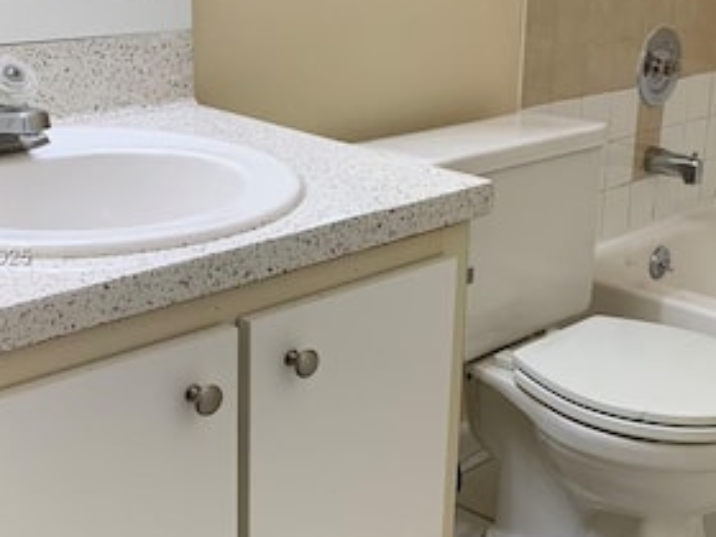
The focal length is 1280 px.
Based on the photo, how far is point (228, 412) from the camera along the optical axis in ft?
4.58

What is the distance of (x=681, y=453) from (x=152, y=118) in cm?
92

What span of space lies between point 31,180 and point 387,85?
772mm

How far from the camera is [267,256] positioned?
1.36m

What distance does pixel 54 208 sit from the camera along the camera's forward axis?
161 cm

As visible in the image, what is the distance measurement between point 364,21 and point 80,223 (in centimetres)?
69

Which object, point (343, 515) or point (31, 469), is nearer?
point (31, 469)

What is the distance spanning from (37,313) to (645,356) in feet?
3.98

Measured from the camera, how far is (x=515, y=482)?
2.32 meters

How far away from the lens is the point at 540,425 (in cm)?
207

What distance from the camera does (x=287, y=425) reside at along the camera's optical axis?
57.6 inches

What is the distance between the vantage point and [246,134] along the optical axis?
5.70ft

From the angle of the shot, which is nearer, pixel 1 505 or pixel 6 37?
pixel 1 505

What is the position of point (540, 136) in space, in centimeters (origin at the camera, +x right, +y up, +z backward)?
(31, 22, -215)

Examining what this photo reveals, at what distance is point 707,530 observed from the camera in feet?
8.00

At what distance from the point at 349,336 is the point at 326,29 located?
0.73 metres

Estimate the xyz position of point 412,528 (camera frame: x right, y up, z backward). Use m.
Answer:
(0.07, -0.34, -1.68)

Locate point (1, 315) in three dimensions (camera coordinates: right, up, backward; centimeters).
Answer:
(-30, -4, -116)

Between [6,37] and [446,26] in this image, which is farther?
[446,26]

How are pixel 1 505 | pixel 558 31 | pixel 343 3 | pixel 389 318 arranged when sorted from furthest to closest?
pixel 558 31
pixel 343 3
pixel 389 318
pixel 1 505

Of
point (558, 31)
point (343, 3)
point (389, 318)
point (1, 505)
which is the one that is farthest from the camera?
point (558, 31)

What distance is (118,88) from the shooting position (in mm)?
1801

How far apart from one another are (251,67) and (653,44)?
45.2 inches
